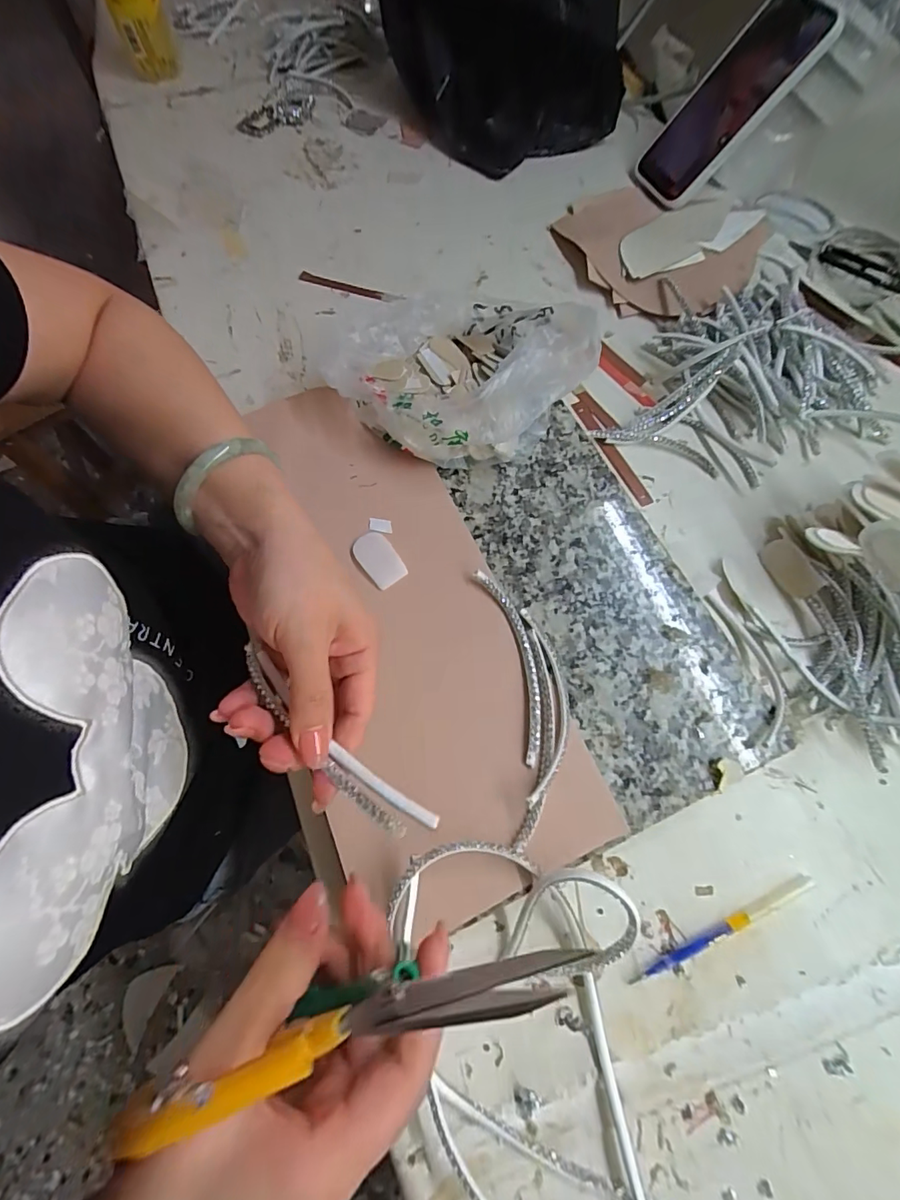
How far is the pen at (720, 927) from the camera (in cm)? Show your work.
Opposite edges: (639, 977), (810, 880)
Real size across the line of sight ≈ 11.3 cm
Size in pixels = √((810 - 639)² + (977 - 880)²) = 197 px
Focal length ≈ 490 px
Depth = focal length · real size / size in pixels = 490 · 11.3 / 197 = 28.1 cm
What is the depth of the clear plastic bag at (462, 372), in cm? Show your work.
Opposite edges: (326, 362), (597, 367)
Real size across the line of sight ≈ 20.6 cm
Size in pixels = √((597 - 326)² + (367 - 362)²) = 271 px
Depth = focal length · real size / size in pixels = 490 · 20.6 / 271 = 37.2 cm
